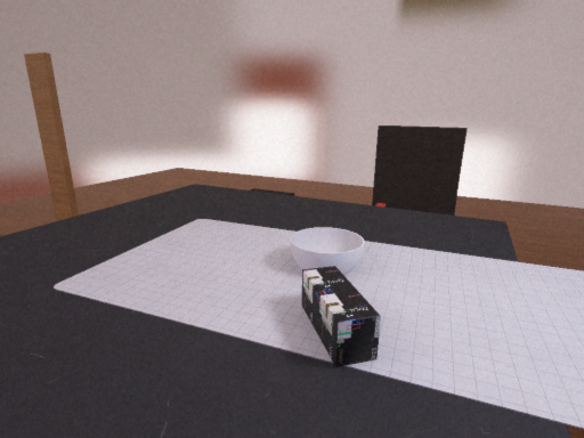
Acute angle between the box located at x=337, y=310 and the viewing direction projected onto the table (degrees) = 15°
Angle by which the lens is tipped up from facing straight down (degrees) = 73°
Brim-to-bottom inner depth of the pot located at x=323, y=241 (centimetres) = 3.9 cm
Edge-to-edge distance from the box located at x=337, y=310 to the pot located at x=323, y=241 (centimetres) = 4.7 cm
